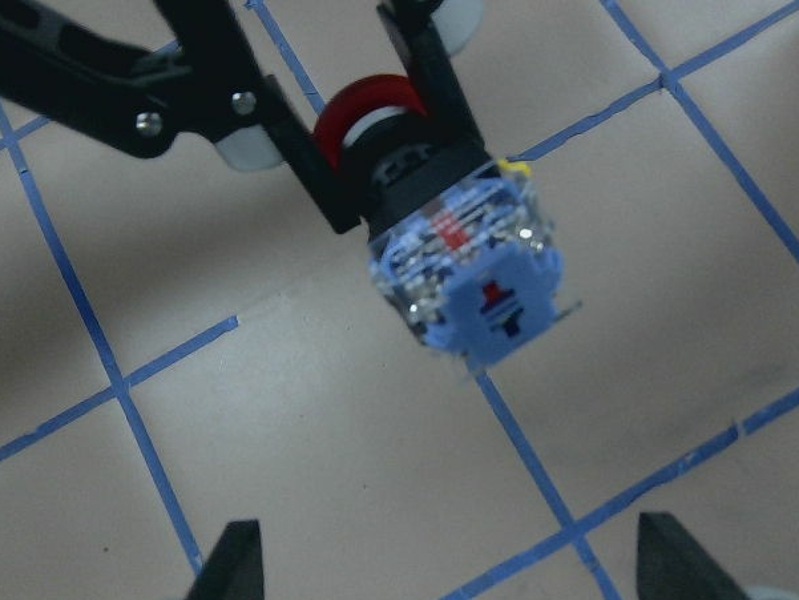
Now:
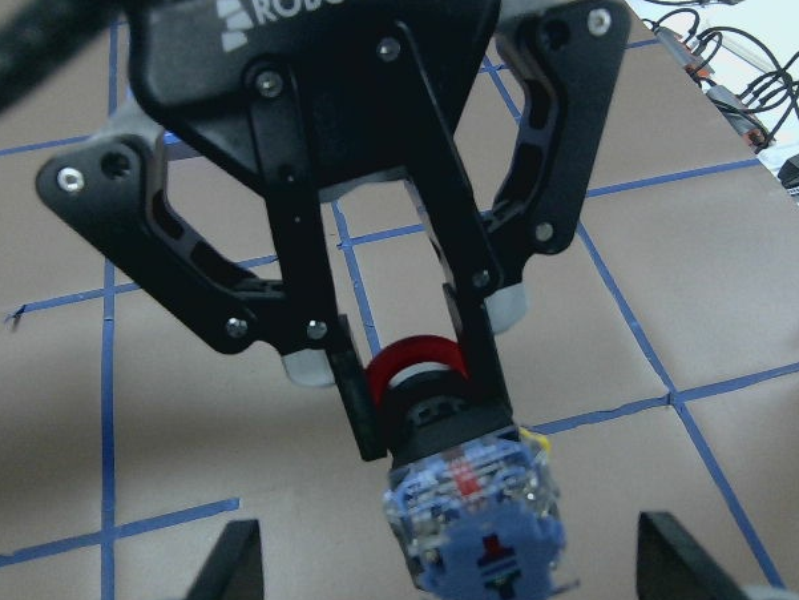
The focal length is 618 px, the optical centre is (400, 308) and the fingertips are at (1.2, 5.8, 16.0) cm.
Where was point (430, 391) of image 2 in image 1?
[390, 143]
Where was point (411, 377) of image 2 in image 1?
[366, 130]
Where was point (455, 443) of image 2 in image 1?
[432, 196]
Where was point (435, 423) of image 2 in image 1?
[405, 178]
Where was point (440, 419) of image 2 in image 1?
[410, 172]
